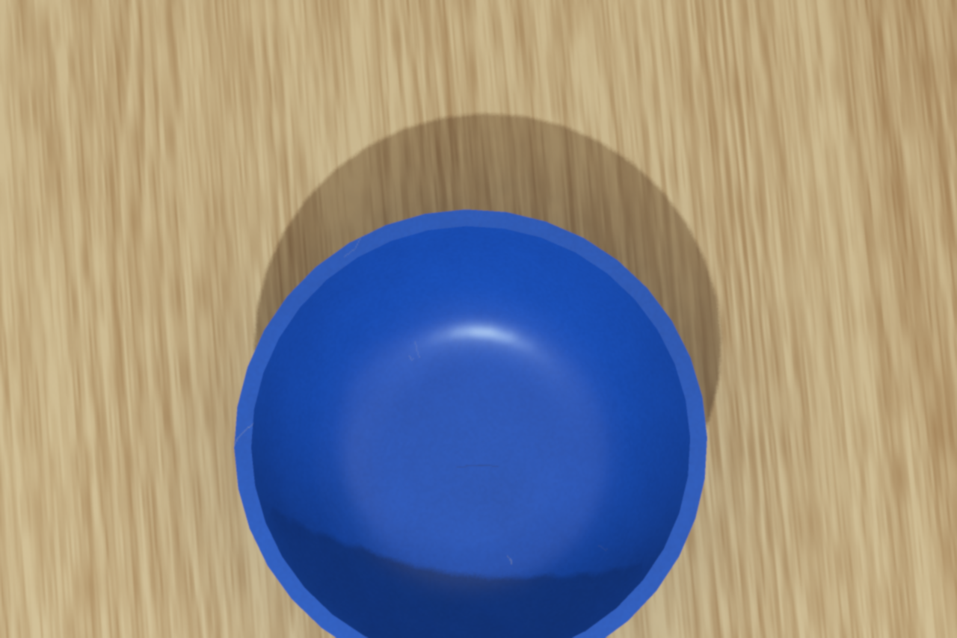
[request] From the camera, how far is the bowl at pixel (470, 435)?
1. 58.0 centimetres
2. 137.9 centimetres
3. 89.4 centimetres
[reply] 1
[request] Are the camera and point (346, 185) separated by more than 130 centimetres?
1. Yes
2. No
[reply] 2
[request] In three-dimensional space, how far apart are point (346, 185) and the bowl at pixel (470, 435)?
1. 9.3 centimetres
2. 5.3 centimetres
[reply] 2
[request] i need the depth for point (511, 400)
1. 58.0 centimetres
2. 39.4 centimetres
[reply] 1
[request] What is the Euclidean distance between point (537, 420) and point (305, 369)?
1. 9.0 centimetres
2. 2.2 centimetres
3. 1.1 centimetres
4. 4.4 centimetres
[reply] 4
